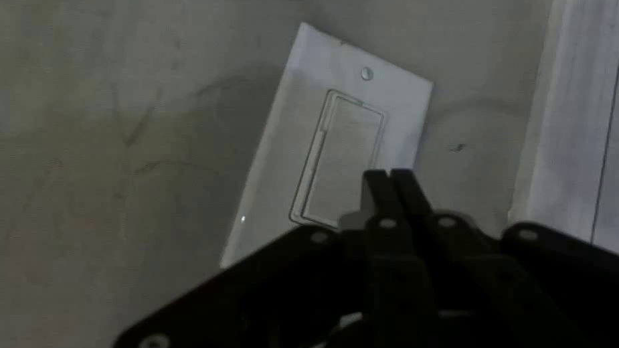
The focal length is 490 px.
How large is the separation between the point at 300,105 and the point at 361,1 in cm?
6.8

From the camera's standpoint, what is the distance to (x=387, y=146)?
24.9cm

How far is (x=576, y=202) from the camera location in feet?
0.943

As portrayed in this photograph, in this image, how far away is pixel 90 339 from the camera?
198 mm

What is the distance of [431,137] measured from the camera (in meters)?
0.261

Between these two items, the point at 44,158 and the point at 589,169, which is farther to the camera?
the point at 589,169

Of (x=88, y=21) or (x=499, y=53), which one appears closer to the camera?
(x=88, y=21)

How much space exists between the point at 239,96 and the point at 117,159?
0.201 feet

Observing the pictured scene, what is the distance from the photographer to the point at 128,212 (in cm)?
20.7

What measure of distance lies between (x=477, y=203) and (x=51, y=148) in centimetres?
20.8

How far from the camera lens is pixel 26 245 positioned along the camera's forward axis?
0.636 feet

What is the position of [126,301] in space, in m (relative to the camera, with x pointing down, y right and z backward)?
(0.053, -0.076, -0.203)

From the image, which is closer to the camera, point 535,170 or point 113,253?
point 113,253

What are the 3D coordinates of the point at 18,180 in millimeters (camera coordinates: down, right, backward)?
(2, -117, -196)

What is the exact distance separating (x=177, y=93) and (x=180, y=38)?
26 mm

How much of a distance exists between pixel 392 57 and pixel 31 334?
0.207 m

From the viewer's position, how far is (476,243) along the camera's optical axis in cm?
12.1

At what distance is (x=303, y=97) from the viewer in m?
0.237

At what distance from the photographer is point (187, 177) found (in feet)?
0.711

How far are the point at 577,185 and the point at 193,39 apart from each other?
0.230 meters

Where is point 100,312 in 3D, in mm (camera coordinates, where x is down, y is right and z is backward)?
(56, -85, -200)
